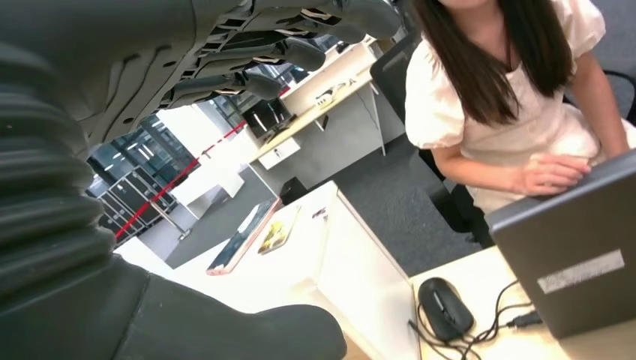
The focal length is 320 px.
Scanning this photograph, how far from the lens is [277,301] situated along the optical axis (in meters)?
0.346
